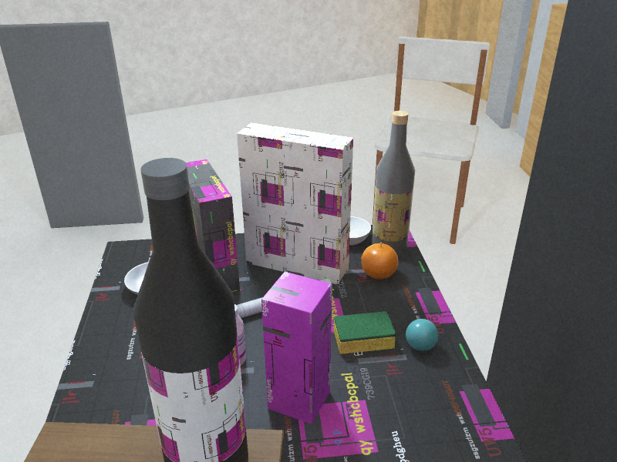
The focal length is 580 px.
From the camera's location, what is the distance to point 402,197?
3.721ft

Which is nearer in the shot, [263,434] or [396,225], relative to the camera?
[263,434]

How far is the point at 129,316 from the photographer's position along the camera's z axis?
1.050 m

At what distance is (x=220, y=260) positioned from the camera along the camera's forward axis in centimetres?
106.0

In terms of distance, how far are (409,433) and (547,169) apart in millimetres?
697

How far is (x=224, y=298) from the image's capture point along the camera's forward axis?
0.432m

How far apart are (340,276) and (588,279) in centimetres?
47.6

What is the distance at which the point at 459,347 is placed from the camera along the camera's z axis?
97.4 cm

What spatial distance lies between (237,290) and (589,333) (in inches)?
26.99

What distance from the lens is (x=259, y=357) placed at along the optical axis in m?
0.956

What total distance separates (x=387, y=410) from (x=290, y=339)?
20.8 cm

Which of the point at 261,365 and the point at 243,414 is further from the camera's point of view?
the point at 261,365

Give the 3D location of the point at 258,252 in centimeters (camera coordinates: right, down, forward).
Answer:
(-10.0, 4.4, 116.5)

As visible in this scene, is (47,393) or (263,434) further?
(47,393)

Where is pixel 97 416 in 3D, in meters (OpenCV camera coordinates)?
(-0.312, 0.274, 0.854)

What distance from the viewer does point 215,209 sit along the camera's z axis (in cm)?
100.4

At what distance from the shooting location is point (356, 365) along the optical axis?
3.083ft
